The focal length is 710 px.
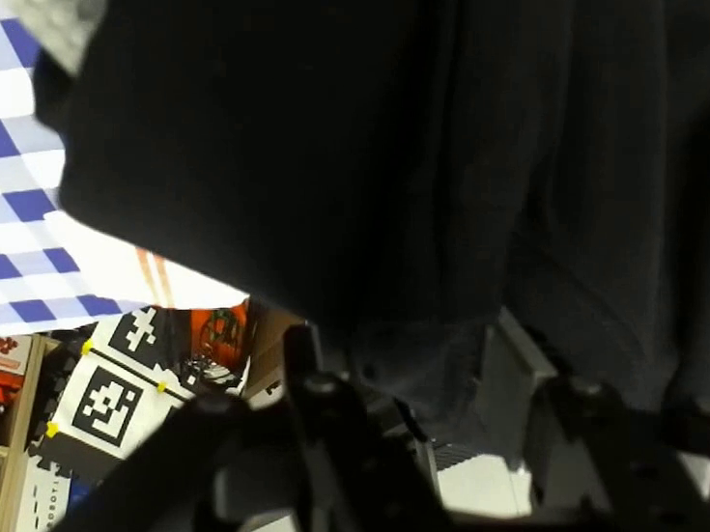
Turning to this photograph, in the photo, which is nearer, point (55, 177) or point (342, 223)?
point (342, 223)

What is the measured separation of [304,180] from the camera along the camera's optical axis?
0.149m

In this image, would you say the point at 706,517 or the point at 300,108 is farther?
the point at 300,108

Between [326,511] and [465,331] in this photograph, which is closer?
[326,511]

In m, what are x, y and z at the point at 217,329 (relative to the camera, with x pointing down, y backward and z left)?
(0.176, -1.921, 0.378)

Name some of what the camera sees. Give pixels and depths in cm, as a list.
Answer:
- black clothing [314,116]: 14.8 cm

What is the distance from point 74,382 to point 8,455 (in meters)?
0.234

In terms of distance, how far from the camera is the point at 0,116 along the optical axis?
1.814 ft

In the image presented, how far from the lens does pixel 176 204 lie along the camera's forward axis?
141mm

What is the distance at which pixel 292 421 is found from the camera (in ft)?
0.391

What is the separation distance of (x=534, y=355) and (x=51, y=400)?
1.798 metres

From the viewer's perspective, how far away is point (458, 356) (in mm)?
158

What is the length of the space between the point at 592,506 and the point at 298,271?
71 mm

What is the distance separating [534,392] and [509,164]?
1.83 inches

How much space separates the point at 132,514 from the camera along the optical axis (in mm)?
90

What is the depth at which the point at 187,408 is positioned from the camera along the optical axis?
0.375 feet

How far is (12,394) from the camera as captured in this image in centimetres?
180.2

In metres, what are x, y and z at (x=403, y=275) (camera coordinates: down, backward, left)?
(0.002, -0.150, -0.010)
